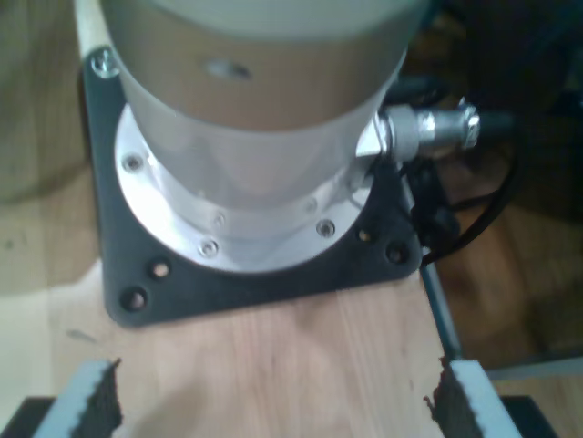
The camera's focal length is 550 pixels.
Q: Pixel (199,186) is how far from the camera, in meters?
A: The camera is 0.204 meters from pixel (199,186).
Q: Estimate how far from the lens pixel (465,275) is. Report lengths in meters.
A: Pixel (465,275) sits about 1.116 meters away.
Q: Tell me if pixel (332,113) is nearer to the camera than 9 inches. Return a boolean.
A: true
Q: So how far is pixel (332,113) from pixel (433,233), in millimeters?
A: 136 millimeters
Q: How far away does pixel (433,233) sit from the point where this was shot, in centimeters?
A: The camera is 27.1 centimeters from pixel (433,233).
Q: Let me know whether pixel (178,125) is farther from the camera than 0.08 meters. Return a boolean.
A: true
